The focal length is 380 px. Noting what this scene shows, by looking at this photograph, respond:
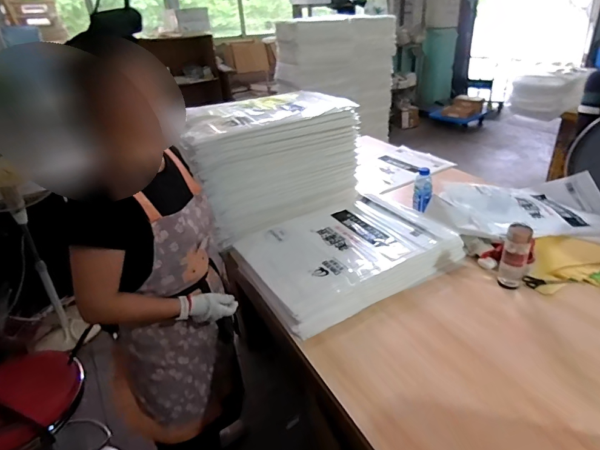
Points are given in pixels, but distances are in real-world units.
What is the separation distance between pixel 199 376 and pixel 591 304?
43.53 inches

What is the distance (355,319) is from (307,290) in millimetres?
150

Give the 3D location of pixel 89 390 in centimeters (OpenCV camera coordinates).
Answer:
(-87.6, 69.1, 170.3)

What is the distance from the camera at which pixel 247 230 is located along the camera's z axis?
1415 mm

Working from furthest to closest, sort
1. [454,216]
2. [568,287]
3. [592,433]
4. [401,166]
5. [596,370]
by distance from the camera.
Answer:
[401,166] → [454,216] → [568,287] → [596,370] → [592,433]

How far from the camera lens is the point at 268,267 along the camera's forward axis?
1.161 m

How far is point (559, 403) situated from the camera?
76.8 cm

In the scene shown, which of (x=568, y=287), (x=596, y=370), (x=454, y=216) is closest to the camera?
(x=596, y=370)

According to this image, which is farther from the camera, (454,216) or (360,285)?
(454,216)

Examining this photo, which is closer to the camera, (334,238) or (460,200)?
(334,238)

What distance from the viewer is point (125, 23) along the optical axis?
2.680ft

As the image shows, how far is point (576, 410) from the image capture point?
2.446 ft

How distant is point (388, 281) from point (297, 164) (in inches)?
22.88

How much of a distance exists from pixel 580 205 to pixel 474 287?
0.688 meters

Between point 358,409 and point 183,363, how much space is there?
501mm

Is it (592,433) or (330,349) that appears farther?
(330,349)

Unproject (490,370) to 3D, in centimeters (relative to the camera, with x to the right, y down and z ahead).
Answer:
(43.9, 33.3, 86.0)

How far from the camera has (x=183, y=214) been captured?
942 millimetres

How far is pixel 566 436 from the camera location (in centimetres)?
70.3

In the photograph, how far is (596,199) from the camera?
1351 mm

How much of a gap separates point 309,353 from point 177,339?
0.359 metres

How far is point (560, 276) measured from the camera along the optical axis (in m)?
1.090

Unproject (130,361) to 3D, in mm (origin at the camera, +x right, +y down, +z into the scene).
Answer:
(-449, 362, 1071)
